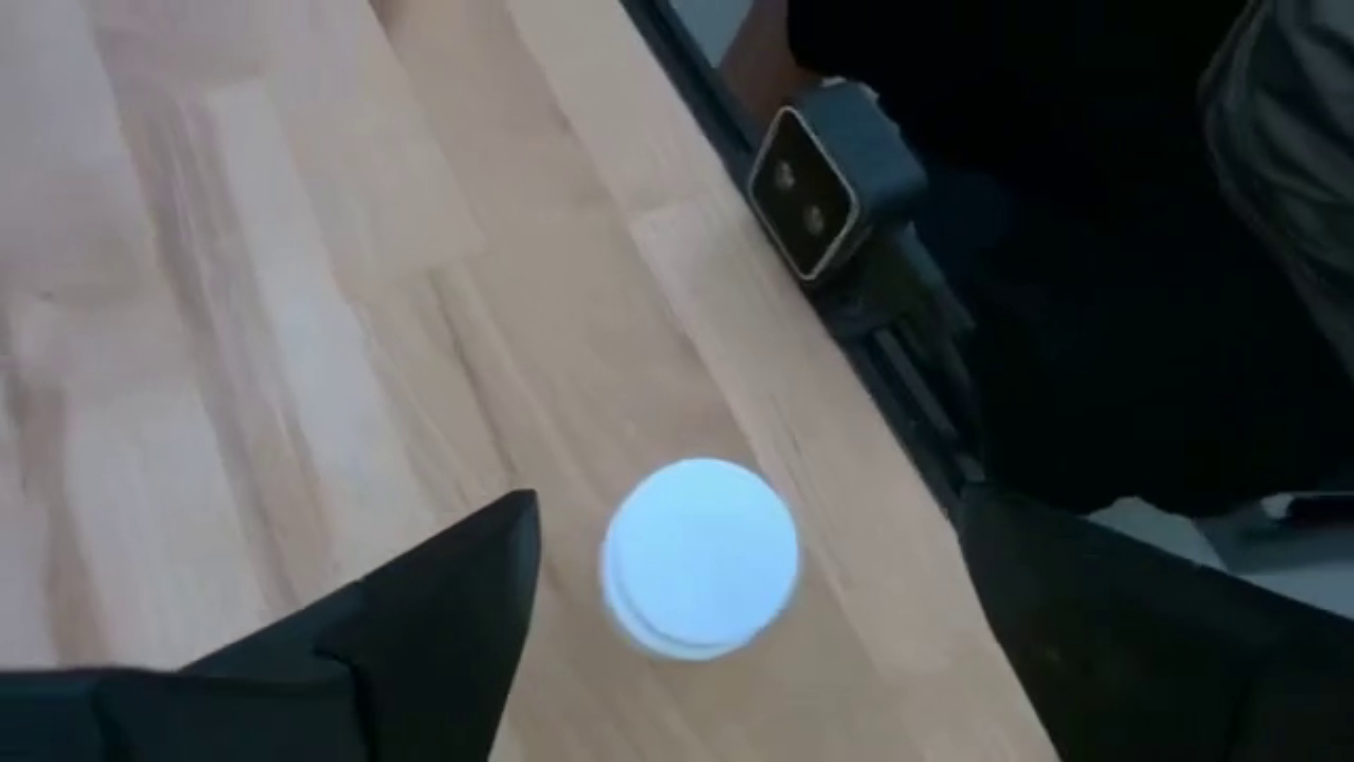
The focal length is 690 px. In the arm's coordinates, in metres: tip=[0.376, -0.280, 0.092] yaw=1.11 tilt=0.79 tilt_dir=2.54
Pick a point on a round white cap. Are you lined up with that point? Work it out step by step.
Round white cap: at (703, 540)
Going straight down, the gripper lands at: (727, 529)
Error right in the picture ≈ -0.004 m
Error up in the picture ≈ -0.002 m
Picture right, in the arm's axes = (cos(yaw), sin(yaw)) = (cos(1.11), sin(1.11)) = (0.445, 0.896)
Picture up, in the arm's axes = (-sin(yaw), cos(yaw)) = (-0.896, 0.445)
Move = error right × picture right + error up × picture up = -0.004 × (0.445, 0.896) + (-0.002) × (-0.896, 0.445) = (0.000, -0.004) m
New position = tip + move = (0.376, -0.280) + (0.000, -0.004) = (0.376, -0.284) m
Distance to move = √(0.000² + (-0.004)²) = 0.004 m
Lined up (within 0.02 m)? 0.004 < 0.02, so yes
